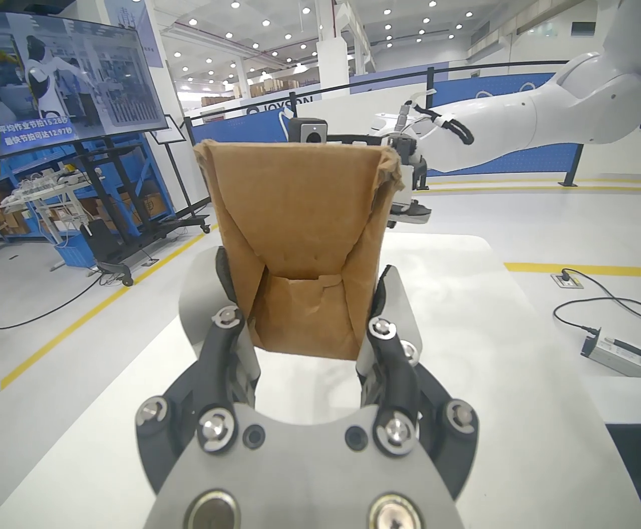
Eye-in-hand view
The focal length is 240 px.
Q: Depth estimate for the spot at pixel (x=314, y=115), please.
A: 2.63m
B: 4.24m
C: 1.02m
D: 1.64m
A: A
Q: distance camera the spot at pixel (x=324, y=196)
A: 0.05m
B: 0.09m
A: B
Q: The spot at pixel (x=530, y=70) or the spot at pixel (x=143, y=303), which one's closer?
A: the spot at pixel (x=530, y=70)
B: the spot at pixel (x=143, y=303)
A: B
